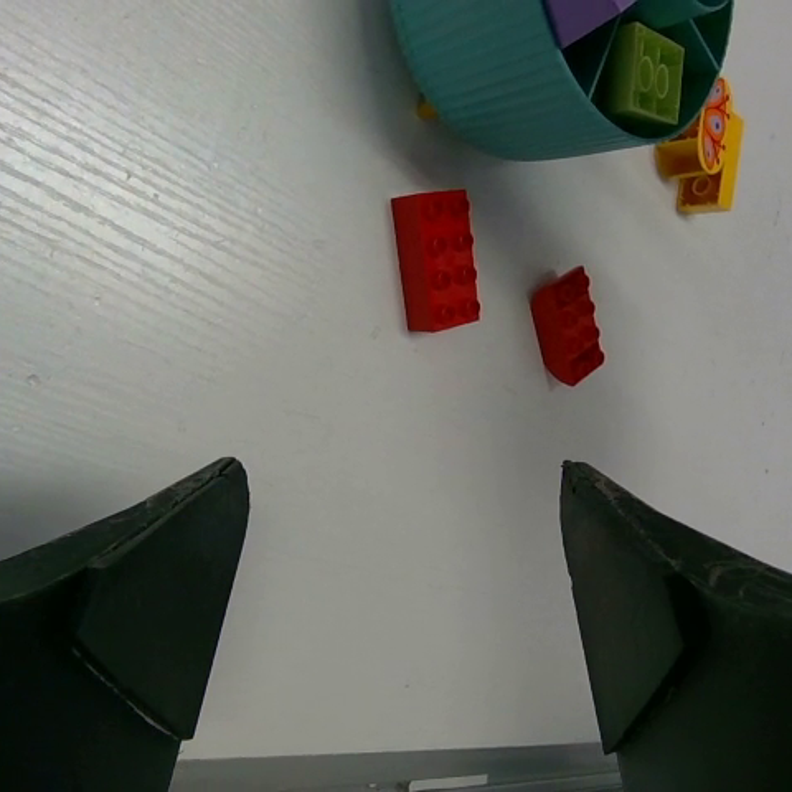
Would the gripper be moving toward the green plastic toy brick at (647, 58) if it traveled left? no
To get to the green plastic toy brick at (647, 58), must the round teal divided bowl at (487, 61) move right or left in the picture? right
